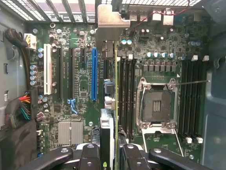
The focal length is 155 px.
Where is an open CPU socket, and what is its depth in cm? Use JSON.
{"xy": [157, 104], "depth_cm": 28.4}
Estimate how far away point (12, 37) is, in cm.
20.8
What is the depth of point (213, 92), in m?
0.271
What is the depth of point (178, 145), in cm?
29.2
